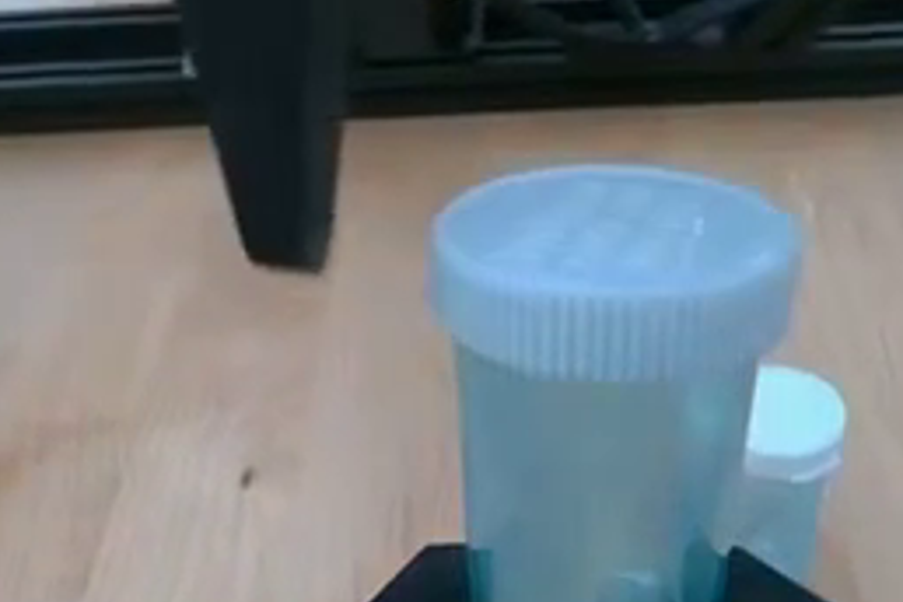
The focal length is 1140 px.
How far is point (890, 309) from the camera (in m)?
0.338
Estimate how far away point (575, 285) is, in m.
0.072
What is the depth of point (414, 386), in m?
0.326
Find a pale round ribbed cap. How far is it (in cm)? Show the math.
Location: (614, 271)
Endpoints: (432, 273), (796, 273)
Apparent size = 796 - 432 = 364 px
Physical size ≈ 2.4 cm
Depth = focal length · physical size / apparent size = 1140 · 2.4 / 364 = 7.5 cm
